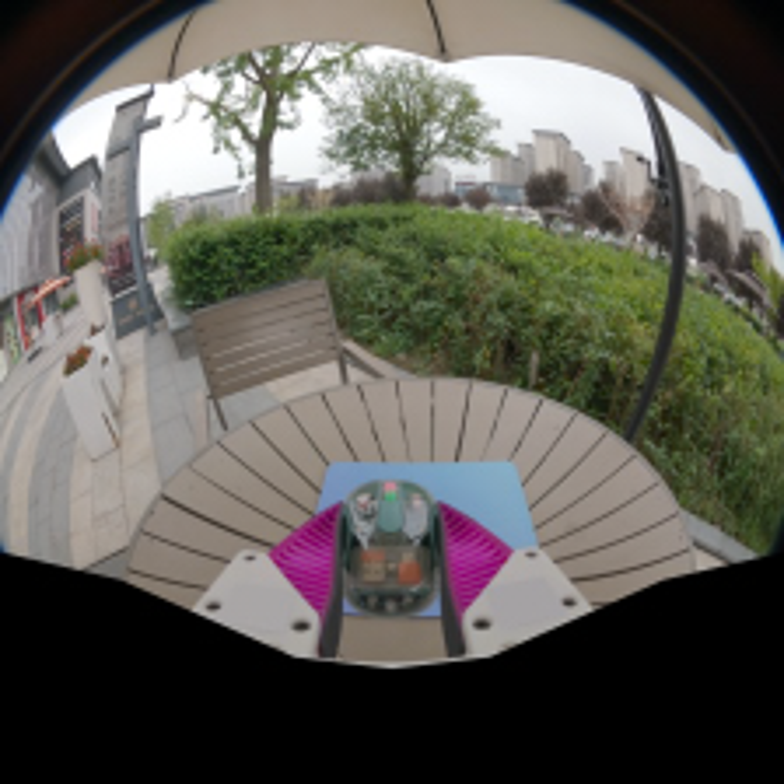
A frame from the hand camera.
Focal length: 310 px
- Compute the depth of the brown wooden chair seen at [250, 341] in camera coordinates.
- 885 mm
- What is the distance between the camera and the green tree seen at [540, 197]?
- 4329 mm
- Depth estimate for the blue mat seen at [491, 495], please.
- 358 mm
